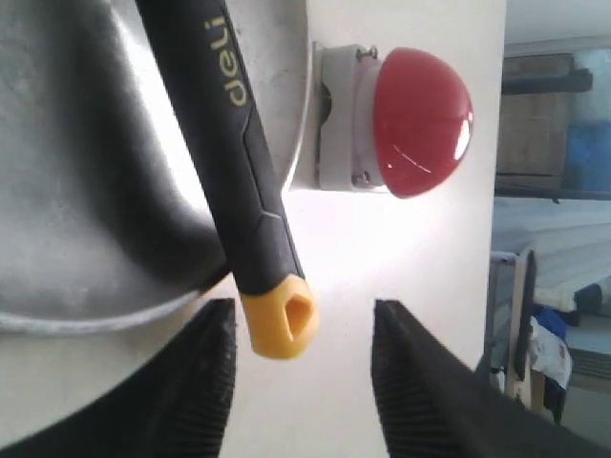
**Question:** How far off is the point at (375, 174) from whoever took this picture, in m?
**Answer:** 0.267

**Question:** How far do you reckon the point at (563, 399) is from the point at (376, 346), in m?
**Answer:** 1.909

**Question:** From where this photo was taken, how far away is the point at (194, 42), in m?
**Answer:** 0.136

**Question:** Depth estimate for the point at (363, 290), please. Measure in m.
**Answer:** 0.359

